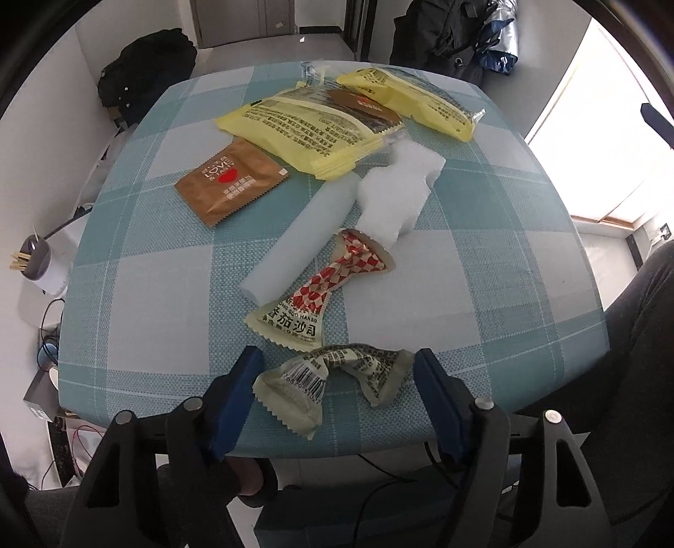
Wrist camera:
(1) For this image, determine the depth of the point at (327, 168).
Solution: The image puts the point at (327, 168) at a depth of 128 mm.
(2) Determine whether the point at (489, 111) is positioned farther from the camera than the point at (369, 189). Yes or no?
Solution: yes
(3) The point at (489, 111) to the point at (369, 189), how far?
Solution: The distance from the point at (489, 111) to the point at (369, 189) is 243 mm.
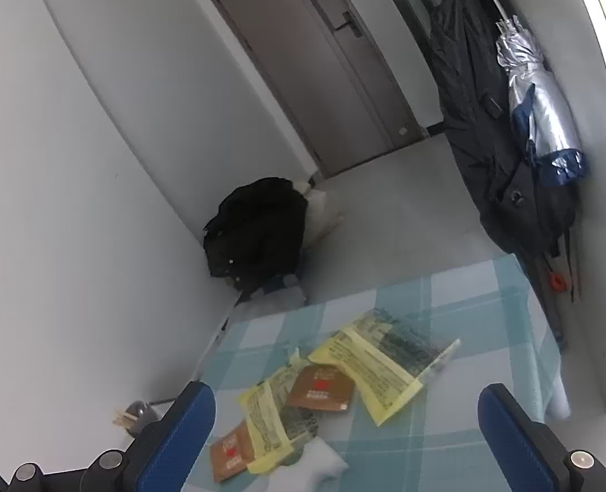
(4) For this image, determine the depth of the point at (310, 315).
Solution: The image puts the point at (310, 315) at a depth of 436 mm.
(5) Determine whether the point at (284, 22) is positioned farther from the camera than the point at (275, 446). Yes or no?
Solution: yes
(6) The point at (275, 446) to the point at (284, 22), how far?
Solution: The distance from the point at (275, 446) to the point at (284, 22) is 2447 mm.
